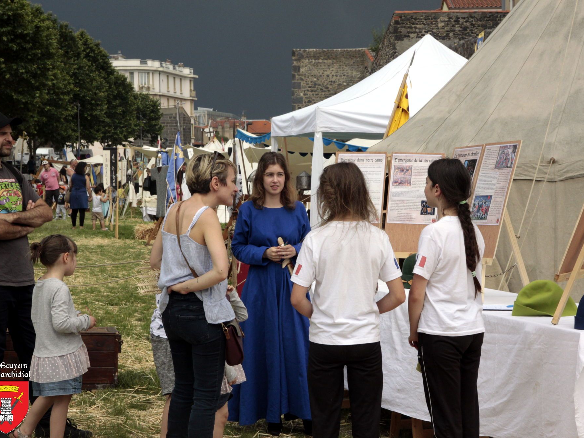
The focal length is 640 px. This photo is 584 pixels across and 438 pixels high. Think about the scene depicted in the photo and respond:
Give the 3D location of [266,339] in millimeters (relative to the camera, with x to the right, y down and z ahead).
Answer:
(-156, 727, 3838)

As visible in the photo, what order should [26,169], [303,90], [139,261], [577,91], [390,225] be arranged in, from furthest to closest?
[26,169] → [303,90] → [139,261] → [577,91] → [390,225]

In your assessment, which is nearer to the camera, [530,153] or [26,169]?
[530,153]

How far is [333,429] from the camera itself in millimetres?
2653

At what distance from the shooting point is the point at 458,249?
8.86 feet

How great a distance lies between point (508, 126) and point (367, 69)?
2120cm

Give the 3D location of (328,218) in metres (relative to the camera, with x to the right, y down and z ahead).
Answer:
(0.15, 0.00, 2.63)

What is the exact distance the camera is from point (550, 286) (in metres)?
3.34

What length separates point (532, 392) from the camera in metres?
3.13

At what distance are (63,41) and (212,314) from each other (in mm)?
42836

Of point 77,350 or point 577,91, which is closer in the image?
point 77,350

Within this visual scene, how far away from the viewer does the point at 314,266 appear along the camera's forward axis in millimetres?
2602

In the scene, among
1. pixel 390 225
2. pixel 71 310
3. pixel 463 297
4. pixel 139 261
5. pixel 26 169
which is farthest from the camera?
pixel 26 169

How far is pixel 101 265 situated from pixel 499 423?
26.0 feet

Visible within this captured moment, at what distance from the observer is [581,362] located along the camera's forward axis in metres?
2.89

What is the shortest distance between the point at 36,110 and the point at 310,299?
29.8 metres

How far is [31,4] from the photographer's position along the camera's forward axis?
3064cm

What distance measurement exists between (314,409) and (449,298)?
0.74 meters

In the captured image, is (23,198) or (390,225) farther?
(390,225)

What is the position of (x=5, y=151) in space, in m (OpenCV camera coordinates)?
(-1.59, -0.37, 3.55)

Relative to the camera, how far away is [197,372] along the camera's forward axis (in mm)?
2804

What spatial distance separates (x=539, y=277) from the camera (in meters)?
5.54

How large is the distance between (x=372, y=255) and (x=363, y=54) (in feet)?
83.4
